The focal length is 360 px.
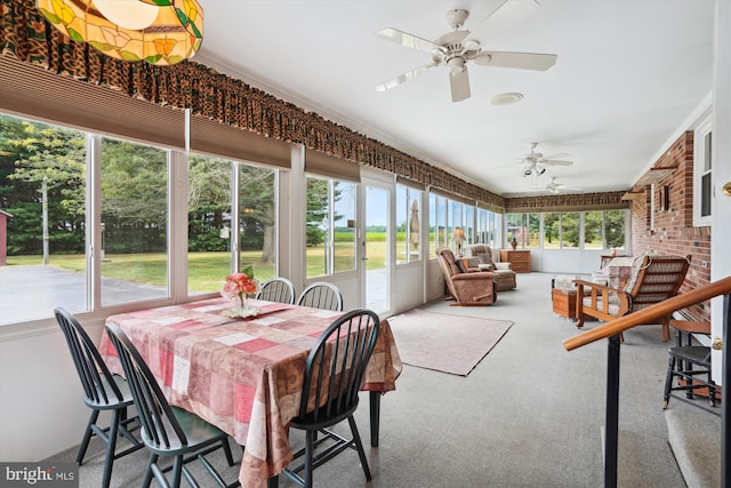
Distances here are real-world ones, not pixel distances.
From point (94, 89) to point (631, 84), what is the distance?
13.6 ft

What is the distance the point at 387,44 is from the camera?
2.50m

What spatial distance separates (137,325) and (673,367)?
3.48 meters

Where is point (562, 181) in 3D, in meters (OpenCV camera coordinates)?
(5.11, -1.63, 9.27)

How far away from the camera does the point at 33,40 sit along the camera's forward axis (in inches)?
69.3

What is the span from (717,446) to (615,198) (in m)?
10.2

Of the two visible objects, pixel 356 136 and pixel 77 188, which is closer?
pixel 77 188

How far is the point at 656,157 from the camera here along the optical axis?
6.13m

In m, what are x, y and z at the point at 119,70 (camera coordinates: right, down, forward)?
(-1.45, -1.02, 2.10)

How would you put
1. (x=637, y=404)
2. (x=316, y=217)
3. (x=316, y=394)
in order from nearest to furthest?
(x=316, y=394)
(x=637, y=404)
(x=316, y=217)

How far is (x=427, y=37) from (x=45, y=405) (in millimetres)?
3248

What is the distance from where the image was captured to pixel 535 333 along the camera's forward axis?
4512 mm

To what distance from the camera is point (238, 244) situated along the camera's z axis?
3115 mm

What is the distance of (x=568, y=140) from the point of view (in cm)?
516

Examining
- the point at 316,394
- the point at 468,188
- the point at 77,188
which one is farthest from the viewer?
the point at 468,188

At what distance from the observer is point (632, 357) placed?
11.9ft

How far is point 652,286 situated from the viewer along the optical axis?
402cm

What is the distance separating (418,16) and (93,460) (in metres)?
3.22

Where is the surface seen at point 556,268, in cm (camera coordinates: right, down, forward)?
(601, 75, 1122)

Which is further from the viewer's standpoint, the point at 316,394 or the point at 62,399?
the point at 62,399

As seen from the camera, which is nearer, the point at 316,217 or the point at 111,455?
the point at 111,455

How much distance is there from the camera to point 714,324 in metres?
1.59

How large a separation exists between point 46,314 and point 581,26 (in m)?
3.73
